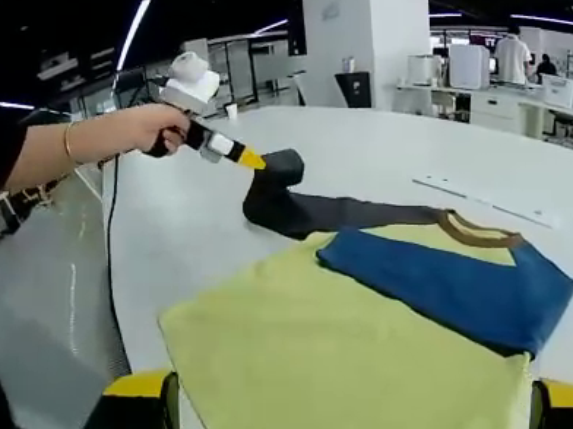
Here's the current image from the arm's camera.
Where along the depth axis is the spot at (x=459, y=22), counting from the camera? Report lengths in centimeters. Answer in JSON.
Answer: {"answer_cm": 482.4}
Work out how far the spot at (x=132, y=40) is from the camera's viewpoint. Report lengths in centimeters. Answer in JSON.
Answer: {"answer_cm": 469.0}
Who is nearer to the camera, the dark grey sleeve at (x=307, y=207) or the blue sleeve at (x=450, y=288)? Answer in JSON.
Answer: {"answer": "blue sleeve"}
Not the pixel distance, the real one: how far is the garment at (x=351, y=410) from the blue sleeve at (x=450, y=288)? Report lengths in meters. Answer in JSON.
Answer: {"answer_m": 0.175}
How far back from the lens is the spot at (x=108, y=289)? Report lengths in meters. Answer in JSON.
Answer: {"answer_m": 0.428}
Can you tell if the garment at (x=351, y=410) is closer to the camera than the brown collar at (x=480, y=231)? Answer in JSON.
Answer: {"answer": true}
